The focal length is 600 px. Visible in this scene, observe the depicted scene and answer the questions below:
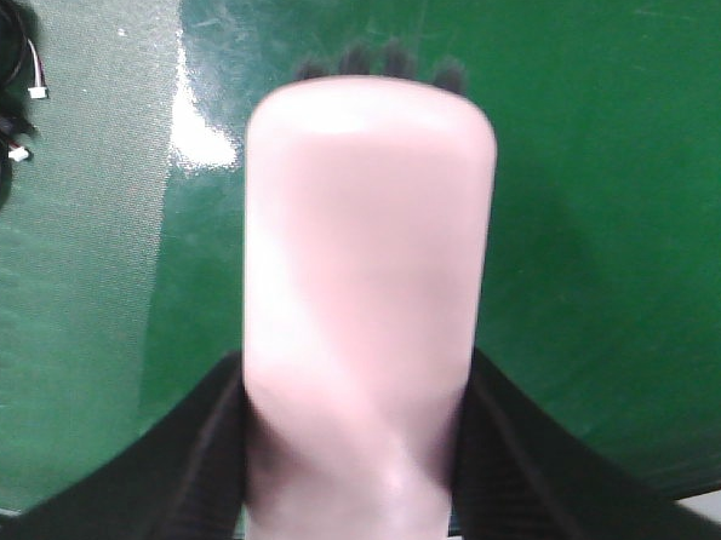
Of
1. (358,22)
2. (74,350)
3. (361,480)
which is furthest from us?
(74,350)

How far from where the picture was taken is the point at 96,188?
265 mm

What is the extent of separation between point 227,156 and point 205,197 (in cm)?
2.1

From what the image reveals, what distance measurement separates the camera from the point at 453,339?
0.109 meters

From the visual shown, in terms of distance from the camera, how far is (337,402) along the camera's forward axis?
95mm

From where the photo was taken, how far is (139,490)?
0.084m

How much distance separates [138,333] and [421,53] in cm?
17.8

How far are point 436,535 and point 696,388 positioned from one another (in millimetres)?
225

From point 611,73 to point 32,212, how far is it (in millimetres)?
259

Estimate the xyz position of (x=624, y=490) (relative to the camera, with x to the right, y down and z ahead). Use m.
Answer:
(0.036, 0.030, 0.085)

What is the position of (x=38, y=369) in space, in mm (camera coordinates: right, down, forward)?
(-149, 46, 280)

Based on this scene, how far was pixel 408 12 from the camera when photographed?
0.249 metres

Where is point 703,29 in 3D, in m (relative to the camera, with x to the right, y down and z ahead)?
(0.143, -0.101, 0.251)

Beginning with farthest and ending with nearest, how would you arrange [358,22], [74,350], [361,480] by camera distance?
[74,350] > [358,22] > [361,480]

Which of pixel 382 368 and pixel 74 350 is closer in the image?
pixel 382 368

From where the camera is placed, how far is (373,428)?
88 mm

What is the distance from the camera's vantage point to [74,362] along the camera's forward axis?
27.9 centimetres

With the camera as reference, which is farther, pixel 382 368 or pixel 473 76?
pixel 473 76

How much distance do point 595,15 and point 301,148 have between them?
205 mm

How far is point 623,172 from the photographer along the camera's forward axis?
0.262 meters

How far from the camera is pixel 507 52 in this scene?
0.826 ft

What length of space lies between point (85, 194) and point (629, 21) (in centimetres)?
24.4

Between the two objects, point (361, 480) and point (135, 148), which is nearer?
point (361, 480)
